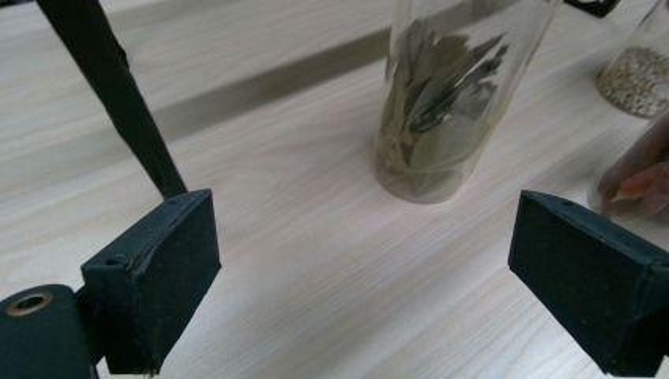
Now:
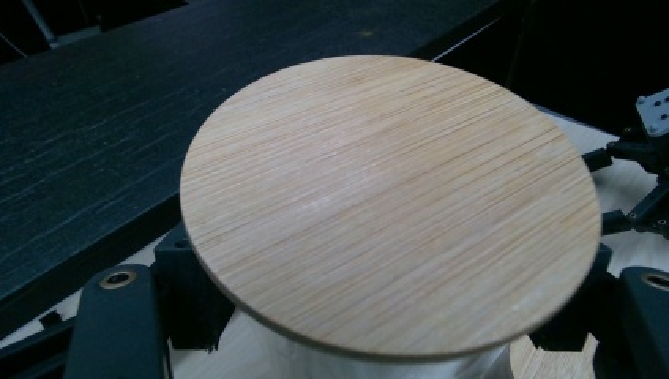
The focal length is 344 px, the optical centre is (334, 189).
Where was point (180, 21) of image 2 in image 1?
out of view
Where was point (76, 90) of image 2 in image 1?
out of view
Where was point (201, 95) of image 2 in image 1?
out of view
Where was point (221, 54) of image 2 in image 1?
out of view
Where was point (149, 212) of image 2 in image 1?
out of view
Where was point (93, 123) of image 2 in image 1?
out of view
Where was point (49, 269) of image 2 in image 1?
out of view
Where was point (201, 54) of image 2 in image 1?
out of view
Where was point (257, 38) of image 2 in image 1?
out of view
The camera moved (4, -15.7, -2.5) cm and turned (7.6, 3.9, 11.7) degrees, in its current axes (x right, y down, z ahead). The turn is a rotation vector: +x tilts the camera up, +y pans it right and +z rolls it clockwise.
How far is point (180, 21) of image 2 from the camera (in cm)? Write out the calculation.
Match in image 1: out of view, so can't triangulate
Depth by eye ≈ 25.7 cm
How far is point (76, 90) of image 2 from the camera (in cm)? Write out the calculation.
Match in image 1: out of view, so can't triangulate
Depth by eye ≈ 18.9 cm
